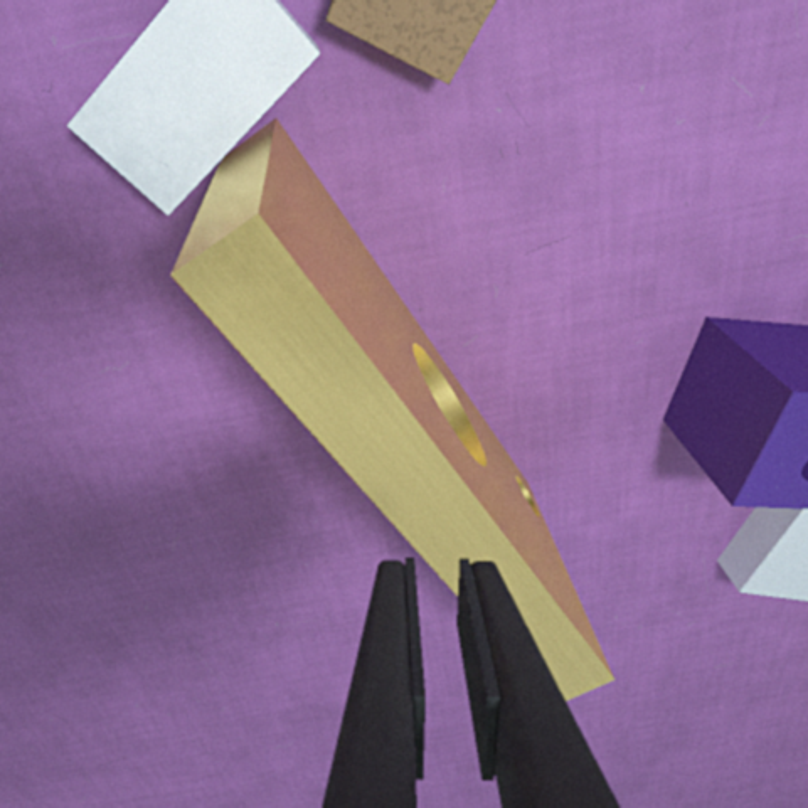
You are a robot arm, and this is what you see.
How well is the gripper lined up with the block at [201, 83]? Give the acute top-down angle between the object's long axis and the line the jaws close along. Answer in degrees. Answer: 42
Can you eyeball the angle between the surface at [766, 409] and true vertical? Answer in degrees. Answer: 0
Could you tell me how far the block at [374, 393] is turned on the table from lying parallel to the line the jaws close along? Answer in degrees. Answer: 57
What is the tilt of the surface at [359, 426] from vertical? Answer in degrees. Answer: 90
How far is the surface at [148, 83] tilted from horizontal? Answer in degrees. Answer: 0
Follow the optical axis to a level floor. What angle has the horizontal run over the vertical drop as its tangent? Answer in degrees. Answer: 34
